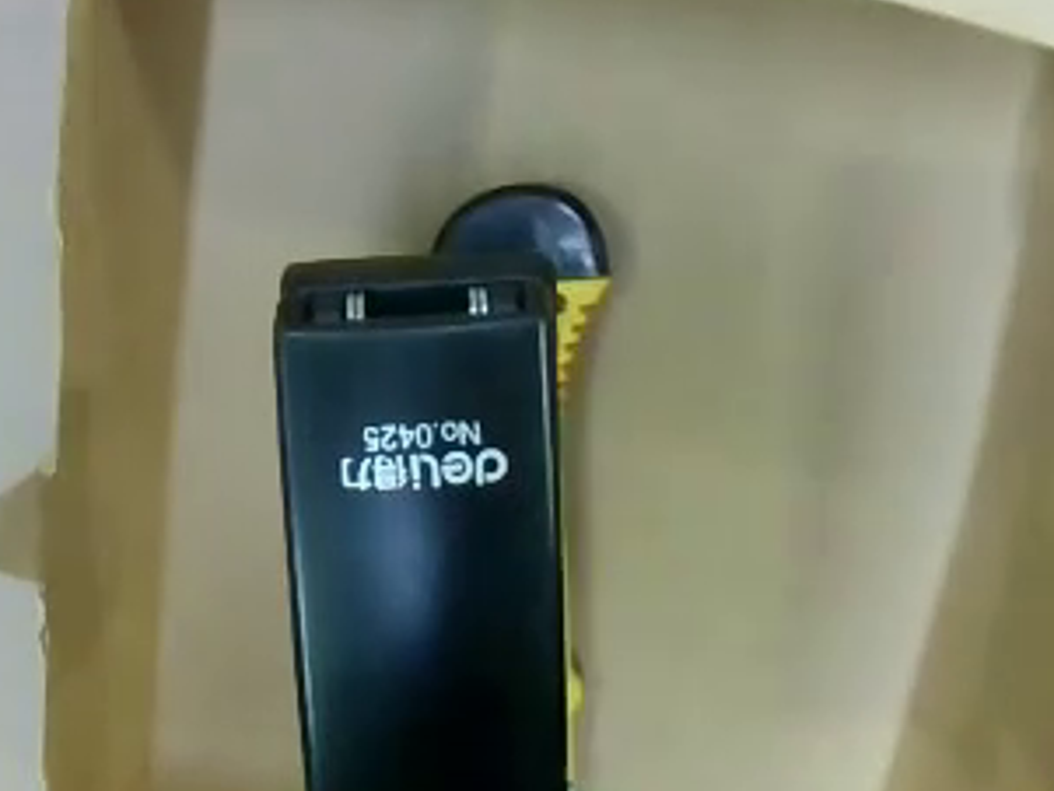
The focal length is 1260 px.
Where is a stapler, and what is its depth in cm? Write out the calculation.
Position in the image: (425, 715)
Edge pixels: (302, 751), (565, 742)
Size in the image = √((565 − 302)² + (751 − 742)²) = 263 px
Real size ≈ 2.5 cm
Distance from the camera = focal length × real size / size in the image = 1260 × 2.5 / 263 = 12.0 cm
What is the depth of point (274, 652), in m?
0.299
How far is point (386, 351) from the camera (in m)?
0.110
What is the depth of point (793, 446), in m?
0.269
